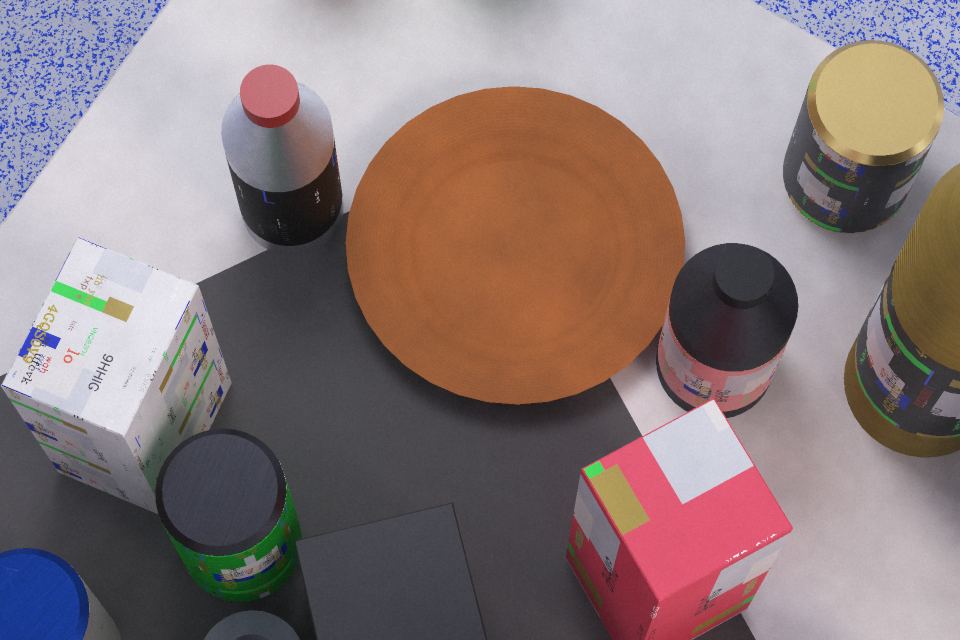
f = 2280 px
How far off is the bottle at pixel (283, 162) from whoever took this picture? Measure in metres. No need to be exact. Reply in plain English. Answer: Looking through the camera, the bottle at pixel (283, 162) is about 1.2 m away.
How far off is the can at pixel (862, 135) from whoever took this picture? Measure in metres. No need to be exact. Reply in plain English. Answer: Looking through the camera, the can at pixel (862, 135) is about 1.2 m away.
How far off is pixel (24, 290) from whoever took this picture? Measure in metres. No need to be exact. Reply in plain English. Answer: Looking through the camera, pixel (24, 290) is about 1.3 m away.
